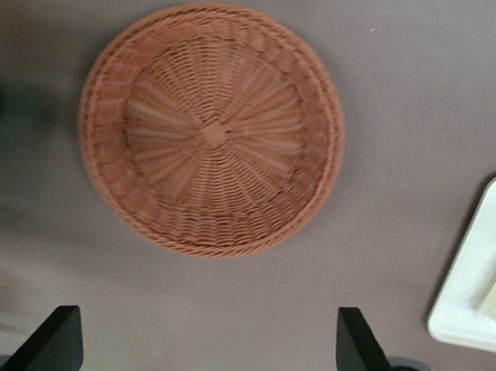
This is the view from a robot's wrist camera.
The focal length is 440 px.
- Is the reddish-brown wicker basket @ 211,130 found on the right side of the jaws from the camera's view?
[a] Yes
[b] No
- [b]
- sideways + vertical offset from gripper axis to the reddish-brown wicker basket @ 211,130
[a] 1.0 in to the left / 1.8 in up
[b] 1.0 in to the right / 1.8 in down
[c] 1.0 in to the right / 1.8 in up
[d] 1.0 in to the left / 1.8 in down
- [a]
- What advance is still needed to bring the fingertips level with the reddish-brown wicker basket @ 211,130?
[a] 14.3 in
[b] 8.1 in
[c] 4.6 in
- [a]
